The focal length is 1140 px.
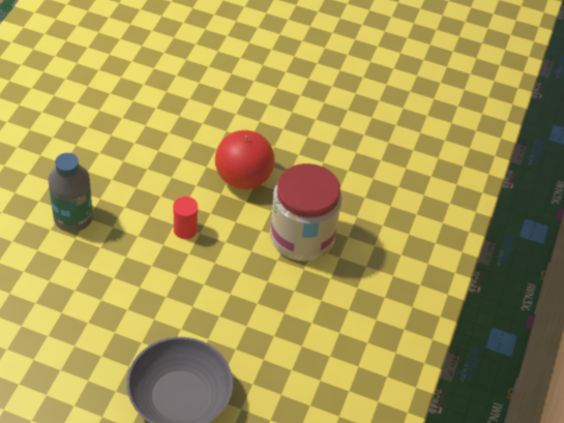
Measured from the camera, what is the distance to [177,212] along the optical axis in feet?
4.84

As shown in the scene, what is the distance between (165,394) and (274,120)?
0.48m

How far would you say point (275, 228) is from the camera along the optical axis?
147.9 centimetres

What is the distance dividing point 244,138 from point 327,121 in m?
0.18

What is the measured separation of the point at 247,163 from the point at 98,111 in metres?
0.27

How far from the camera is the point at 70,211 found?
1.47m

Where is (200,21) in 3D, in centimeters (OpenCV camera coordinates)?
(-12.8, -30.0, 177.8)

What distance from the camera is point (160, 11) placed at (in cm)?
178.5

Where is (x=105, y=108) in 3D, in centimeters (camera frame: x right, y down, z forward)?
(-25.9, -15.1, 165.0)

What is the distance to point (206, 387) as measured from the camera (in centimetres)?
137.3

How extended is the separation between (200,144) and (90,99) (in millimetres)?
183

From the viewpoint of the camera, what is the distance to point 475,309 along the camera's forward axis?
233.6 cm

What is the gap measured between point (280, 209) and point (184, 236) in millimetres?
148

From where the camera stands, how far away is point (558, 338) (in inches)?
68.56

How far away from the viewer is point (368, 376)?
140.4cm

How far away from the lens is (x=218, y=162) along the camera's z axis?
1535mm

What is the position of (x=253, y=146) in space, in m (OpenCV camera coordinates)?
(-0.039, -0.088, 1.524)
